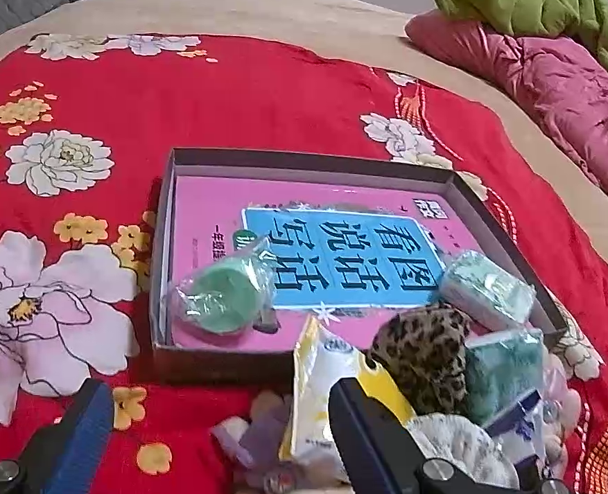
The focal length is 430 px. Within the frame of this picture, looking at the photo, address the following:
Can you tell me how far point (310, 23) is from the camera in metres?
1.00

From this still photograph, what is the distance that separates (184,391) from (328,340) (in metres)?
0.08

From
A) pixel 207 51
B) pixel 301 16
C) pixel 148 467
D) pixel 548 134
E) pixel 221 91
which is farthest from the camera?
pixel 301 16

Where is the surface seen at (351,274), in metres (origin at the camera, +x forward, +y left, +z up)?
(0.321, -0.036, -0.020)

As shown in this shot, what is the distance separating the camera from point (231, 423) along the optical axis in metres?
0.20

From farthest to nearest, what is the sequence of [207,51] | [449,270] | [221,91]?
1. [207,51]
2. [221,91]
3. [449,270]

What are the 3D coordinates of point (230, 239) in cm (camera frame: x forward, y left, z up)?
(32.4, 5.6, 0.6)

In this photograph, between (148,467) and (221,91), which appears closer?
(148,467)

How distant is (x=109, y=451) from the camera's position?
0.574ft

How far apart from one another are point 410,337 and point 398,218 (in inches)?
8.05

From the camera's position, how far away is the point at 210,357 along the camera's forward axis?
8.26 inches

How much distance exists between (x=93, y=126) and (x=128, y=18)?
555 mm

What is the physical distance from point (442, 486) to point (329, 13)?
4.449 ft

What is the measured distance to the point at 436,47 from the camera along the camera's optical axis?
41.20 inches

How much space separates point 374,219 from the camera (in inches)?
15.29

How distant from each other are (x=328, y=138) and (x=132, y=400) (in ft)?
1.25

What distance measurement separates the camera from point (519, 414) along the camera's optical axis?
0.685 ft

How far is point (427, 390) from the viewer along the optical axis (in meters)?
0.22

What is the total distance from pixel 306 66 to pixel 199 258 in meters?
0.46

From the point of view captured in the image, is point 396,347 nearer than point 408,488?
No

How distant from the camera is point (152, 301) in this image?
224mm

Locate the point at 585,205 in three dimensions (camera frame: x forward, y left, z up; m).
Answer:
(0.612, -0.488, 0.078)

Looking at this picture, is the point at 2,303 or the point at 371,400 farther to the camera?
the point at 2,303
